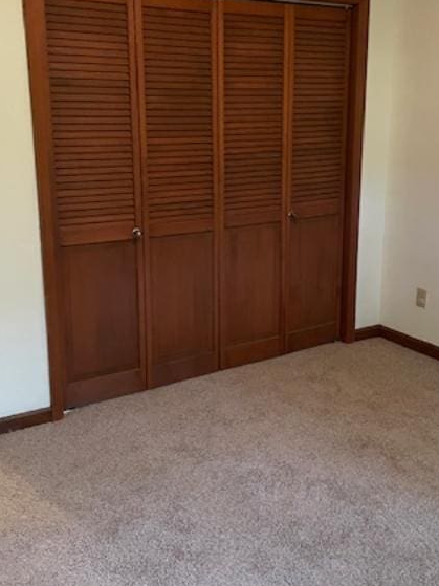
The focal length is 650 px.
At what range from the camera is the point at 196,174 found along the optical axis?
3.34 m

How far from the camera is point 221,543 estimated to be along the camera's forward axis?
2.31 meters

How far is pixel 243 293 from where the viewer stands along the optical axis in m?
3.69

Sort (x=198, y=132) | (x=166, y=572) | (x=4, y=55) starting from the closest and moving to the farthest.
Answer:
(x=166, y=572)
(x=4, y=55)
(x=198, y=132)

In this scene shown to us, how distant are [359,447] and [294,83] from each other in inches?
77.0

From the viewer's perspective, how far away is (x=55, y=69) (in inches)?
113

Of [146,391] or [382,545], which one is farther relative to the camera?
[146,391]

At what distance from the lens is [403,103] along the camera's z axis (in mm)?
3787

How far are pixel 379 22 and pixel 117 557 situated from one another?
313 centimetres

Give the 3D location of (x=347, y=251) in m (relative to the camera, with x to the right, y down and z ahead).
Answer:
(0.79, -0.26, 4.00)

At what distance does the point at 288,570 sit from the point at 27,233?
5.80 feet

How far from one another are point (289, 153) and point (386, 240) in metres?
0.93

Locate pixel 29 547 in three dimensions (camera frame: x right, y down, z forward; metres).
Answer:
(-0.65, 0.87, 2.32)

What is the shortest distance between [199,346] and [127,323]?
1.53ft

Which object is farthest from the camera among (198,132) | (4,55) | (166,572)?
(198,132)

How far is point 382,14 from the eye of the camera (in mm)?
3699

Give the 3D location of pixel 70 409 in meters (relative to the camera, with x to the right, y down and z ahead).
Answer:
(-0.73, 0.57, 3.29)

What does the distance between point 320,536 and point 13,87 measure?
7.10 feet

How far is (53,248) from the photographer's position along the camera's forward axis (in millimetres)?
3017

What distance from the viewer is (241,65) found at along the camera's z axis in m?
3.34

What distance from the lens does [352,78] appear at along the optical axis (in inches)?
146

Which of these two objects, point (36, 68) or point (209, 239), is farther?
point (209, 239)

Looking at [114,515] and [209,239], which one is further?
[209,239]
